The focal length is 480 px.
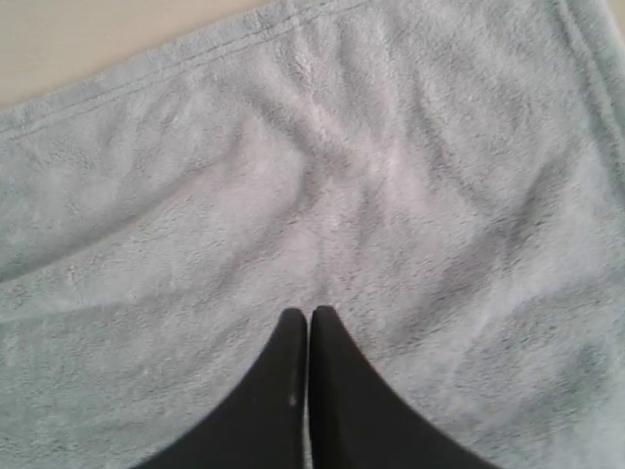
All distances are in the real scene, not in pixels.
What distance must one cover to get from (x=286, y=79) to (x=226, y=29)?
5.7 cm

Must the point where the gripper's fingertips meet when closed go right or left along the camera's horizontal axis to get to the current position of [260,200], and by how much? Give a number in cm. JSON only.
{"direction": "left", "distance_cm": 2.7}

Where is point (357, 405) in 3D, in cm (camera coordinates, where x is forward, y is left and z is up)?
(7.5, -0.7, -3.0)

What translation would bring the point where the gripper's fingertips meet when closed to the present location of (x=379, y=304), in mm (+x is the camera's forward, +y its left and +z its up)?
(118, -34, -13)

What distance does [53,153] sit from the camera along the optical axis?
30.5cm

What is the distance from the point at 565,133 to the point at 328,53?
0.433 ft

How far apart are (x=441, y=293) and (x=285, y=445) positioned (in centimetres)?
18.2

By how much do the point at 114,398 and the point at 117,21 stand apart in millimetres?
235

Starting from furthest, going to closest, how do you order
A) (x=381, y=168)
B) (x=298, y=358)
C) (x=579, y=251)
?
1. (x=381, y=168)
2. (x=579, y=251)
3. (x=298, y=358)

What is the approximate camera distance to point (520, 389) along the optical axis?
21.7 centimetres

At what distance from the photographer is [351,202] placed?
0.829 feet

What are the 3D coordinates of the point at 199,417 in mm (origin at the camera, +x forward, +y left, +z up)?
(242, 55, -102)

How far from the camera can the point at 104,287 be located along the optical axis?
27.7 cm

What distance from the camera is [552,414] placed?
0.213m

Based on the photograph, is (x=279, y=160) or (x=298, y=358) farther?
(x=279, y=160)

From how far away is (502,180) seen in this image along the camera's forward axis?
0.780 ft

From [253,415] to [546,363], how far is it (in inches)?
7.41

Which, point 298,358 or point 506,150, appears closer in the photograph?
point 298,358

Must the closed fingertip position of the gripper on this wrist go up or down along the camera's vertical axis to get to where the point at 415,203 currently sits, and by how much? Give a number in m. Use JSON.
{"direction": "up", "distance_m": 0.037}

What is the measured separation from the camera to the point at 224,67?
0.958 feet

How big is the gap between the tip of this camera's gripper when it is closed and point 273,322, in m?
0.130

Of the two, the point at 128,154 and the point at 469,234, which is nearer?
the point at 469,234

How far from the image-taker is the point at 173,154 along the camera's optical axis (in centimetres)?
28.5

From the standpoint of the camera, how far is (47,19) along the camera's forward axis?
0.336 m

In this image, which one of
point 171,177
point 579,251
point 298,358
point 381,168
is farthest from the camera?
point 171,177

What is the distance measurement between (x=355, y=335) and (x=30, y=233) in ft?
0.679

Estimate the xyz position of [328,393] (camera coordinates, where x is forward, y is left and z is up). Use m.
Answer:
(0.080, -0.003, -0.030)
